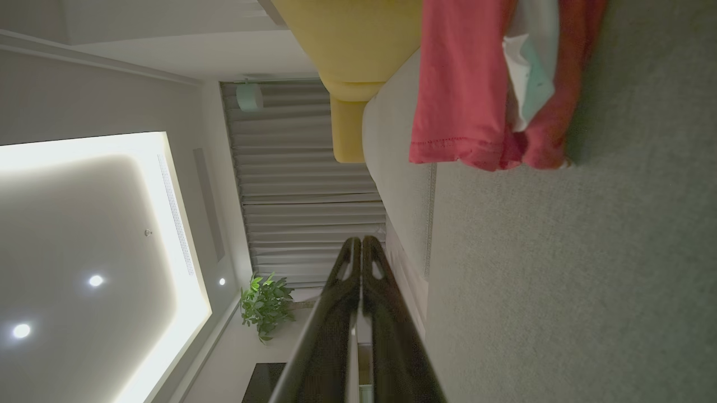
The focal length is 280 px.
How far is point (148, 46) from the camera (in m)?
1.692
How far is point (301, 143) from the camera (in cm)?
358.9
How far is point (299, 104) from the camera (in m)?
3.442
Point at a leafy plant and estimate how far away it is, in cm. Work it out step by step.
Position in the image: (265, 301)
Edges: (243, 324), (287, 287)
Size in pixels = √((287 − 243)² + (324 − 287)²) = 57 px
Physical size ≈ 73.1 cm
Distance = focal length × physical size / size in pixels = 280 × 73.1 / 57 = 359.1 cm
